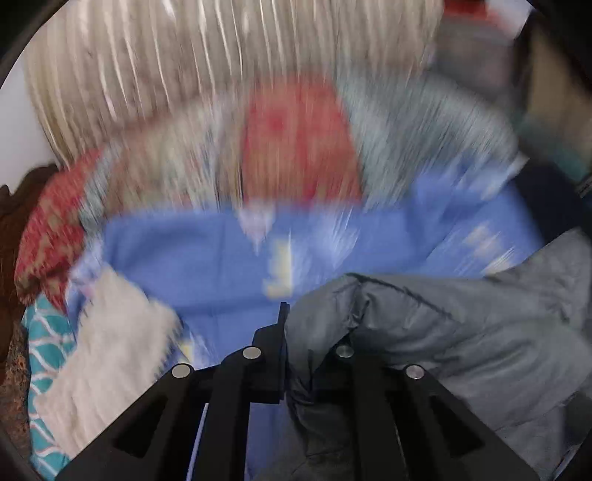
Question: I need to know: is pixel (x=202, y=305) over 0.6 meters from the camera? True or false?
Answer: False.

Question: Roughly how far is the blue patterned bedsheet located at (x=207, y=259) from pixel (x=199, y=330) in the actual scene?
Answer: Roughly 0.116 meters.

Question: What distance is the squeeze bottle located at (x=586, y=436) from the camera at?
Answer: Not visible.

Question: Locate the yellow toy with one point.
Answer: No yellow toy in view.

